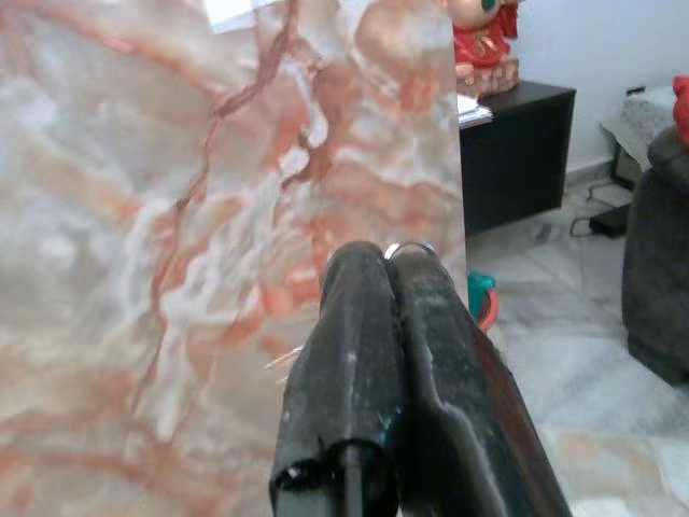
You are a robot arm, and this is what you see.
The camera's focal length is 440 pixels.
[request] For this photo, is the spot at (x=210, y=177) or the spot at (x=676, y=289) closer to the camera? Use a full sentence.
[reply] In the comparison between the spot at (x=210, y=177) and the spot at (x=676, y=289), the closer to the camera is the spot at (x=210, y=177).
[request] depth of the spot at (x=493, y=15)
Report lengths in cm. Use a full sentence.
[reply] From the lens, the spot at (x=493, y=15) is about 93.8 cm away.
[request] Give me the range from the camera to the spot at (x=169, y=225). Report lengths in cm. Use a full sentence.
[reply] The distance between the lens and the spot at (x=169, y=225) is 34.0 cm.
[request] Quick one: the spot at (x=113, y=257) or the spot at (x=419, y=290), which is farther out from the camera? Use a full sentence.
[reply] Of the spot at (x=419, y=290) and the spot at (x=113, y=257), the camera is farther from the spot at (x=113, y=257).
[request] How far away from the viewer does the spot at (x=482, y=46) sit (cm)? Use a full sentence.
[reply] The distance between the lens and the spot at (x=482, y=46) is 96.8 cm.
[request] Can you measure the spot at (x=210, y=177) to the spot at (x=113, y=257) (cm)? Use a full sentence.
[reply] The spot at (x=210, y=177) and the spot at (x=113, y=257) sit about 9.8 cm from each other.
